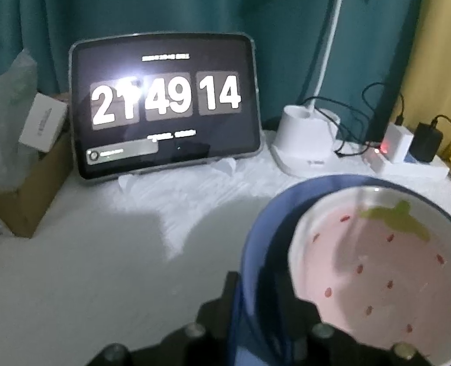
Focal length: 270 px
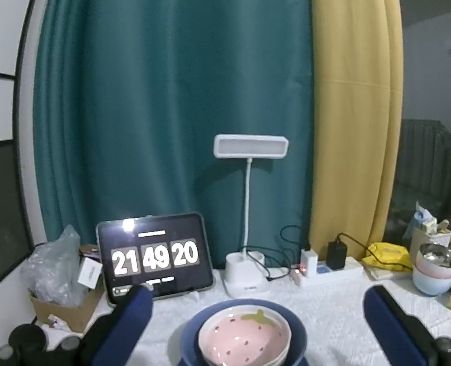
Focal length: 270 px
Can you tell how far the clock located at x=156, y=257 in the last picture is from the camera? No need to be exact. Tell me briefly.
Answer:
It's about 55cm away.
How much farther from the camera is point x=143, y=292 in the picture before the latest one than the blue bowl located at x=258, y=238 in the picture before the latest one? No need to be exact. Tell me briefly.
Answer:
7cm more distance.
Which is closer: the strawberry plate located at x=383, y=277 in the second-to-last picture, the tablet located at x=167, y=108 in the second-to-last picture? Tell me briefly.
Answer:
That's the strawberry plate.
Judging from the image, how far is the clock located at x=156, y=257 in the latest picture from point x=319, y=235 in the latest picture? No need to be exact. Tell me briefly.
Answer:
About 40cm apart.
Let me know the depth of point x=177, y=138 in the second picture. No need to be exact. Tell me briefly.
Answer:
Estimated at 61cm.
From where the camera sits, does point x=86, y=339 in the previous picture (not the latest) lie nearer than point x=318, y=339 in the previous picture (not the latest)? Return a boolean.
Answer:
False
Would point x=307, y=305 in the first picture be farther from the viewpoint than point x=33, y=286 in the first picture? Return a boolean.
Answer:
False
